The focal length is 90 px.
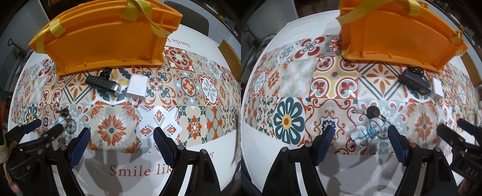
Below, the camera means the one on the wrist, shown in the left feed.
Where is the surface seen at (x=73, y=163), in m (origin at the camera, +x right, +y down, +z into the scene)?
(-0.043, 0.054, 0.063)

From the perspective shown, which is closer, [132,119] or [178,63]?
[132,119]

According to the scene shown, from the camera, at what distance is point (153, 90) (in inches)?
7.49

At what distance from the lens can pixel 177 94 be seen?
0.184m

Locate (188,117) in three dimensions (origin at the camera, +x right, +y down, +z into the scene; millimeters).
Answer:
(147, 31, 166)

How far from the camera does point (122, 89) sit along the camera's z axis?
0.195m

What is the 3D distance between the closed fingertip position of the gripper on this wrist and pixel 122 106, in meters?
0.063

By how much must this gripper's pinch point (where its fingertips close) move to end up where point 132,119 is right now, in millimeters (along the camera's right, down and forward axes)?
(18, -7, 46)

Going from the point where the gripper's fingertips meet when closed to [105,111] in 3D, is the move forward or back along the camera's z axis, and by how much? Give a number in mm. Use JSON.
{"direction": "forward", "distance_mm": 54}

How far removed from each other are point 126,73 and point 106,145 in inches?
6.36

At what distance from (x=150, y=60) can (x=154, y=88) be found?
67 mm

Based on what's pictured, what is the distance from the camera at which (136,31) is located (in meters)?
0.119

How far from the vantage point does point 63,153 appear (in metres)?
0.063

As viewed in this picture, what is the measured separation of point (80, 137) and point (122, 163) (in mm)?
109

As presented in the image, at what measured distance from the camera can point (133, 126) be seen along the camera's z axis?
171mm

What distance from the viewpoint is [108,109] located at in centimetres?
18.4

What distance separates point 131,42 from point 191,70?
0.193 m

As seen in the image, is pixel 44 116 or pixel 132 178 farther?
pixel 44 116

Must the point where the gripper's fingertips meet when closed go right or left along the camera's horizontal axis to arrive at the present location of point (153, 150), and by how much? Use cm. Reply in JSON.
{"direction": "right", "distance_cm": 5.9}

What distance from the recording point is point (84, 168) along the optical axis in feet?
0.490

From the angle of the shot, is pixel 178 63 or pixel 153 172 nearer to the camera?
pixel 153 172

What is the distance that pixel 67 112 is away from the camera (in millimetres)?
184

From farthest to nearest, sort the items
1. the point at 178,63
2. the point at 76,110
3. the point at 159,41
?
the point at 178,63
the point at 76,110
the point at 159,41

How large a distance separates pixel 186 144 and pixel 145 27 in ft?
0.770

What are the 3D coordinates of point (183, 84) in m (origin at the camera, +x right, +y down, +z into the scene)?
(0.152, -0.047, 0.190)

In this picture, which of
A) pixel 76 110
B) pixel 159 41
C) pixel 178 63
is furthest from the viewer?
pixel 178 63

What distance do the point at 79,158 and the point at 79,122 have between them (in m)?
0.114
